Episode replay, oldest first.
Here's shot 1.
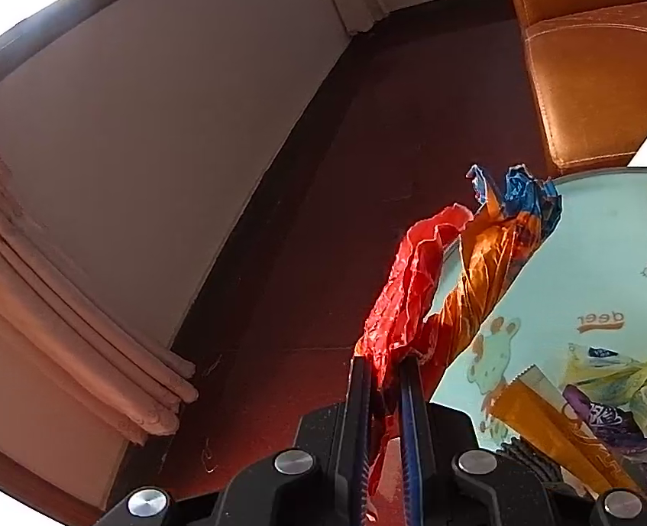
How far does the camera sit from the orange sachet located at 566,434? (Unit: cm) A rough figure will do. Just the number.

26

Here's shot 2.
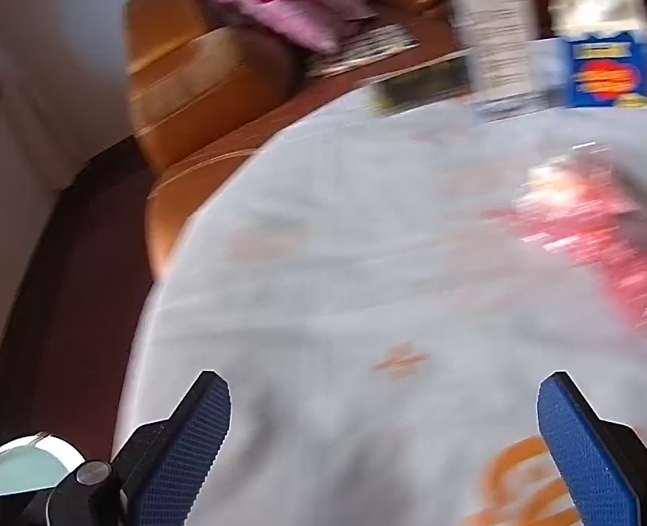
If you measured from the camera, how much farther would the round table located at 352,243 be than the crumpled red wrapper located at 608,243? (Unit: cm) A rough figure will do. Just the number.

11

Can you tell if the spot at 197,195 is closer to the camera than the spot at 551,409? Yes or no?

No

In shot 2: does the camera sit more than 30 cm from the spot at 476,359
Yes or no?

No

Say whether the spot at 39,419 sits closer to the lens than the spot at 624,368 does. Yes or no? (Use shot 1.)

No

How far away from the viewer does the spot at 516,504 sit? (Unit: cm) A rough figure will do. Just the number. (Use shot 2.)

16

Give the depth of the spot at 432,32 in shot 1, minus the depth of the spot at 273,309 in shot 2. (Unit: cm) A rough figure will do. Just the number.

203

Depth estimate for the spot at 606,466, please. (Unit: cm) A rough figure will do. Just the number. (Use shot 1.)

25

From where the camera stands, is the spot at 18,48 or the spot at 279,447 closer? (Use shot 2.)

spot at 279,447

